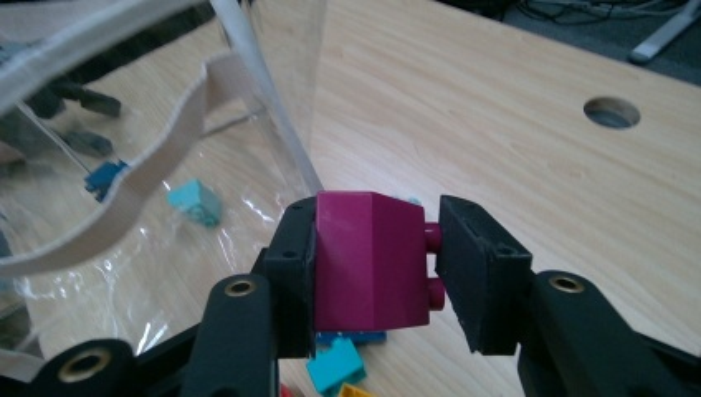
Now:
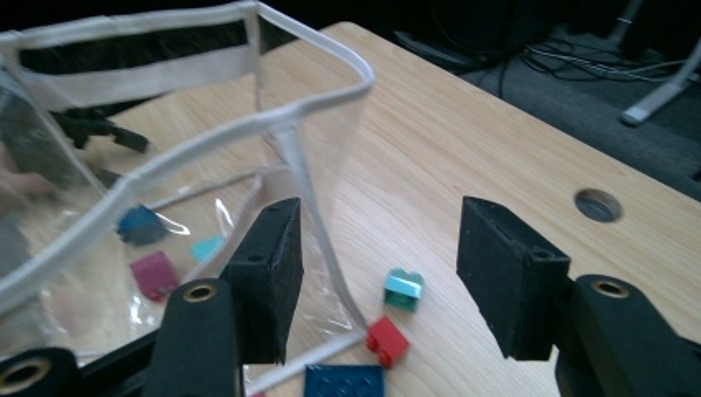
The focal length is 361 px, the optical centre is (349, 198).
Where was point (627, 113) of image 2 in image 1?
[635, 50]
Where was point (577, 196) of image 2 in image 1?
[587, 106]
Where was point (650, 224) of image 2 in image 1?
[673, 125]
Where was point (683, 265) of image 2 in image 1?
out of view
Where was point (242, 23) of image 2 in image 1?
out of view
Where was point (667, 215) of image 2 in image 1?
[692, 114]
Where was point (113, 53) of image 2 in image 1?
out of view
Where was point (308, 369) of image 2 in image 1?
hidden
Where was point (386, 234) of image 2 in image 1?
[378, 165]
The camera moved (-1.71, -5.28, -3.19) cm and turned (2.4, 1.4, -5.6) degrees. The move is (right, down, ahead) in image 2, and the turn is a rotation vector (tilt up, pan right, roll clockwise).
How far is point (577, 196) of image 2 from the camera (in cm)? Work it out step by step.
Same point in image 1: (587, 106)
Lens distortion: small
Without the rotation = (587, 106) rotated by (-2.4, -1.4, 5.6) degrees = (580, 146)
Parallax in y = 146 - 196 = -50 px
Pixels from centre = 146 - 198 = -52 px
Depth = (focal length * move down - pixels from centre * move ahead) / parallax = (361 * (-5.28) - (-52) * (-3.19)) / (-50) = (-1906.08 - 165.88) / (-50) = -2071.96 / (-50) = 41.4 cm
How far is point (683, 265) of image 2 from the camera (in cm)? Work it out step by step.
Same point in image 1: out of view, so can't triangulate
Estimated depth ~ 34.8 cm
